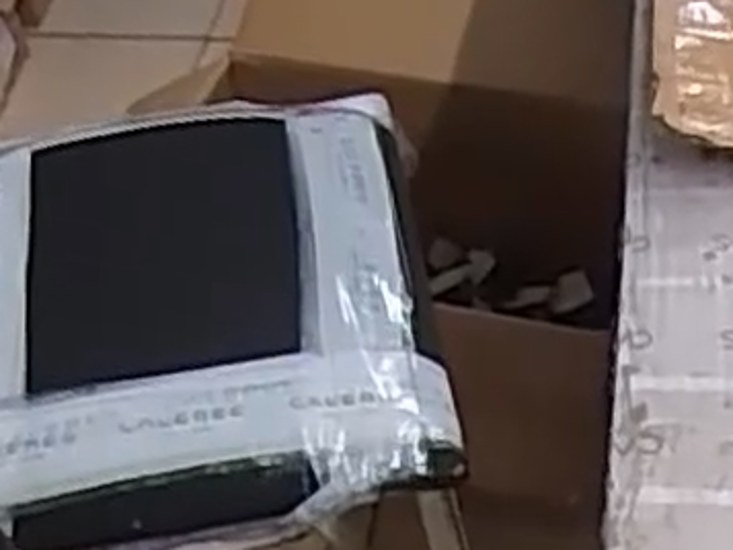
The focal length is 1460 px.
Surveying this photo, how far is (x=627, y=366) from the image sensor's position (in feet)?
1.82

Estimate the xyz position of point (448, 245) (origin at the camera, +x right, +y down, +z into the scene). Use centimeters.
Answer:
(9.3, -3.4, 163.7)

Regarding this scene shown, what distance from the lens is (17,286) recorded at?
2.975 feet

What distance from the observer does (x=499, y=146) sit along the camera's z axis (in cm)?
153.6

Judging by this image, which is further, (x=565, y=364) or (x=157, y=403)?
(x=565, y=364)

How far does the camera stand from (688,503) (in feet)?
1.67

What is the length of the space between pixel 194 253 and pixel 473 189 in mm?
605

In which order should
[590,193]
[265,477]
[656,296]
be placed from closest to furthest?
[656,296] → [265,477] → [590,193]

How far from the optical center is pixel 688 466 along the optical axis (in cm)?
52.0

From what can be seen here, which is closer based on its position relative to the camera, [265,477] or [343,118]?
[265,477]

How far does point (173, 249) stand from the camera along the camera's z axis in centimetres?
104.0

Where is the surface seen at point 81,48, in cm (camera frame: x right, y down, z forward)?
(-42.0, -33.4, 216.0)

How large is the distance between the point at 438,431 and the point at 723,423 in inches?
11.67

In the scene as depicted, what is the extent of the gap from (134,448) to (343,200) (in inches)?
10.15

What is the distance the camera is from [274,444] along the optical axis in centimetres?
80.9

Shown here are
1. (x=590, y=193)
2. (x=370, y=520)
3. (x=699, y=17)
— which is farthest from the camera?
(x=590, y=193)

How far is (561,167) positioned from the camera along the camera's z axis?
1.52m

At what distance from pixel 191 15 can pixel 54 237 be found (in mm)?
1108

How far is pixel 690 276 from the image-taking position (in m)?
0.59

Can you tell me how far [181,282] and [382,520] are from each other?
42.6 centimetres

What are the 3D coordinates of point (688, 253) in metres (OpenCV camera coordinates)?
(0.133, -0.009, 0.596)

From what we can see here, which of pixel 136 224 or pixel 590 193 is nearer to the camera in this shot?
pixel 136 224

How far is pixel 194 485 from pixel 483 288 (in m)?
0.85
